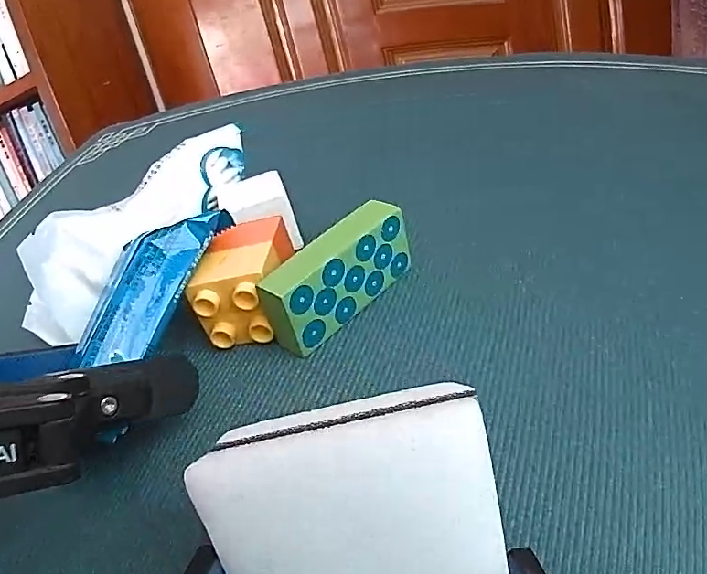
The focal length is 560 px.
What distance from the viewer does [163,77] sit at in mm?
930

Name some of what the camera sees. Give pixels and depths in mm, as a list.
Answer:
- white sponge (351, 514): 98 mm

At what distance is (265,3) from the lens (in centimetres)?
80.8

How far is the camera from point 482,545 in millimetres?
95

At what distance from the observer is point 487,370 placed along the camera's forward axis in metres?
0.172

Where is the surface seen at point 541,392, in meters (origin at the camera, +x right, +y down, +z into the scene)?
(0.057, 0.030, 0.160)

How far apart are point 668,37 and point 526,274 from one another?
0.721 meters

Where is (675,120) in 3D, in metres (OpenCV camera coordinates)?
(0.194, -0.113, 0.298)

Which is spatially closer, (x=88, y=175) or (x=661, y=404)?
(x=661, y=404)

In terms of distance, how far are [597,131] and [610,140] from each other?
0.052ft

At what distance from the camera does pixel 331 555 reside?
0.323 ft

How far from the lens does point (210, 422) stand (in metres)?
0.183

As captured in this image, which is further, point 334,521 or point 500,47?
point 500,47

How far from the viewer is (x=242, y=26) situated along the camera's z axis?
2.749 feet

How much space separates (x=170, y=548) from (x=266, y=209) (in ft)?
0.482

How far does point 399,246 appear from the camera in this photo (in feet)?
0.706

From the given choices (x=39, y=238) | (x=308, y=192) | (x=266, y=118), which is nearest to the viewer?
(x=39, y=238)

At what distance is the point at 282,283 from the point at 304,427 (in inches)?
3.35
